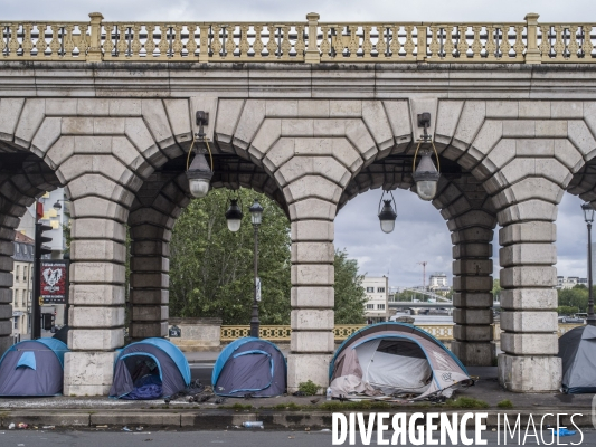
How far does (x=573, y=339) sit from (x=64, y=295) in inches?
466

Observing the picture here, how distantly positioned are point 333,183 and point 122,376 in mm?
5818

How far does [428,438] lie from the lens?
12.2m

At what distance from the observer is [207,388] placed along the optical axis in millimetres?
16552

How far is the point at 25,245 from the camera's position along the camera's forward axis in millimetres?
64363

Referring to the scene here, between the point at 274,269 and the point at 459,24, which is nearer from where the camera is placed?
the point at 459,24

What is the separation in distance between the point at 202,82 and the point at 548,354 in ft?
29.8

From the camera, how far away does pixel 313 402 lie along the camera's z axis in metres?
14.2

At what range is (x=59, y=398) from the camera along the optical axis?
15.1 meters

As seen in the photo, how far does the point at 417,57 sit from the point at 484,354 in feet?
31.4

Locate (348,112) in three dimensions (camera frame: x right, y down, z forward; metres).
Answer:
(1.05, -2.32, 15.74)

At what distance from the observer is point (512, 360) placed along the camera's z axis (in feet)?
51.0

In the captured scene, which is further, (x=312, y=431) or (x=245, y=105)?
(x=245, y=105)

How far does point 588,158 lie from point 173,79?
8823 millimetres

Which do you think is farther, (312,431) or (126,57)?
(126,57)

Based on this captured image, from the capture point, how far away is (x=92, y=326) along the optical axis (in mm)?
15418

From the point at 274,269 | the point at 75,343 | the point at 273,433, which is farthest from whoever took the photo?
the point at 274,269

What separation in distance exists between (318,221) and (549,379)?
18.7 ft

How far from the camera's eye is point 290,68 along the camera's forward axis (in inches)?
613

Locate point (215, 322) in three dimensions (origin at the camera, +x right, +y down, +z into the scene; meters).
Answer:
(-3.29, 3.94, 29.91)

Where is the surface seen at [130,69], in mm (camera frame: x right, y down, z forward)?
(-3486, -3196, 15609)

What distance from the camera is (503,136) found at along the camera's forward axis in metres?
15.8

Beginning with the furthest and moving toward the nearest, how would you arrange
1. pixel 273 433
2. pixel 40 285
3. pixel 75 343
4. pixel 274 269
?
pixel 274 269
pixel 40 285
pixel 75 343
pixel 273 433
